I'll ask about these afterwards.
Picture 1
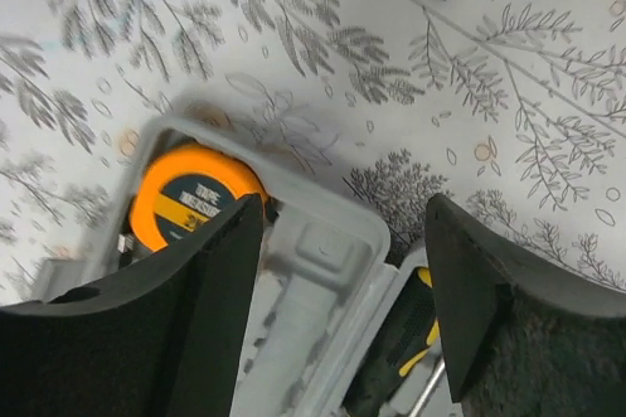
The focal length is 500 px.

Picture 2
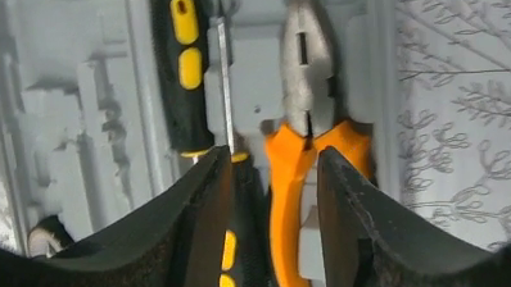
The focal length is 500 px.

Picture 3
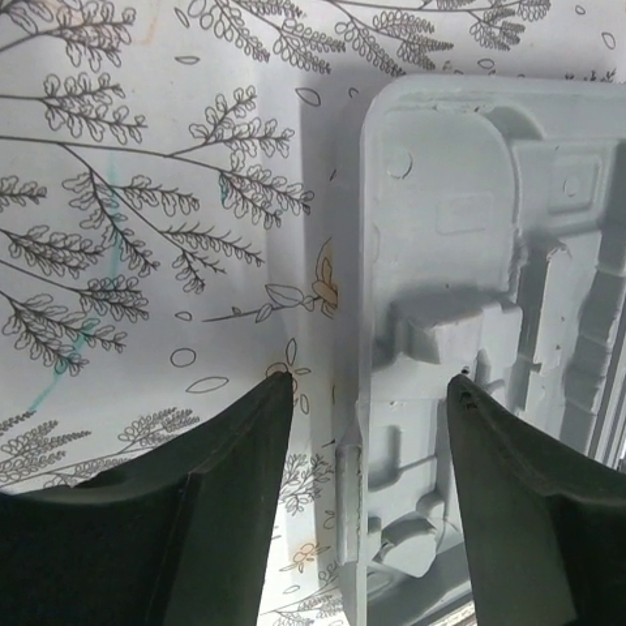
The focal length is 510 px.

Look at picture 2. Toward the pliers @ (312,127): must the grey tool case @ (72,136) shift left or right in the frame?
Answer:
right
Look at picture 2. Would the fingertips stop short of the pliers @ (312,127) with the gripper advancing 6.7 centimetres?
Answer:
no
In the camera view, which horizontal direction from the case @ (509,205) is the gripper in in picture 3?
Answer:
left
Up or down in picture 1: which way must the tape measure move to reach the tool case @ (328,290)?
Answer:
down
